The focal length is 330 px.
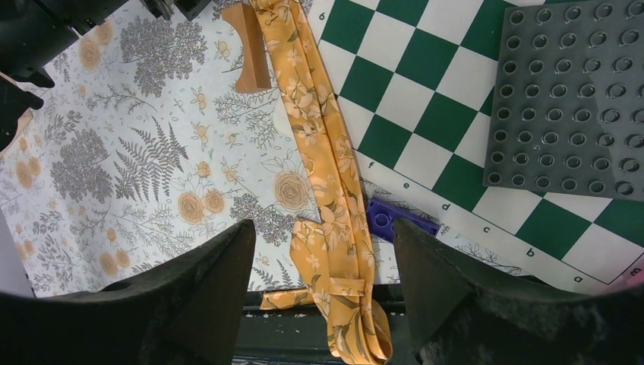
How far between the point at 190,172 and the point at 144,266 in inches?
7.11

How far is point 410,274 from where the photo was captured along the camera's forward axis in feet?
0.397

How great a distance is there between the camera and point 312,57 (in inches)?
11.65

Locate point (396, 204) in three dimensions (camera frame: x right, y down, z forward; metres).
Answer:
(0.065, 0.016, 0.298)

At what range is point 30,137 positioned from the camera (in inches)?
20.08

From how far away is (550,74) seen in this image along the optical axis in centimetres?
22.4

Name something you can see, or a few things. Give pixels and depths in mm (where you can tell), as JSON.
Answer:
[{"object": "grey baseplate", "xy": [576, 99], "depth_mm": 221}, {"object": "wooden block", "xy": [254, 46], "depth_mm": 302}, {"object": "purple brick", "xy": [388, 220]}]

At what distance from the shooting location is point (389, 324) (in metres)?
0.325

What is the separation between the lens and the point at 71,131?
465 millimetres

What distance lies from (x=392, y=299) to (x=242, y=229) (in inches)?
9.30

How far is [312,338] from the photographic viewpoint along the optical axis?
373 millimetres

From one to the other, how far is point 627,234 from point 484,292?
0.249 m

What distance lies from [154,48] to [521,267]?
0.433 meters

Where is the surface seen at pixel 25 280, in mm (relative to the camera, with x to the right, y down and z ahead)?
(-624, 195, 677)

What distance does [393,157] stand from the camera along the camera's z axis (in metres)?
0.290

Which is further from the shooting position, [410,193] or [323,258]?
[323,258]

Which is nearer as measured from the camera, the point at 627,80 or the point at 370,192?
the point at 627,80
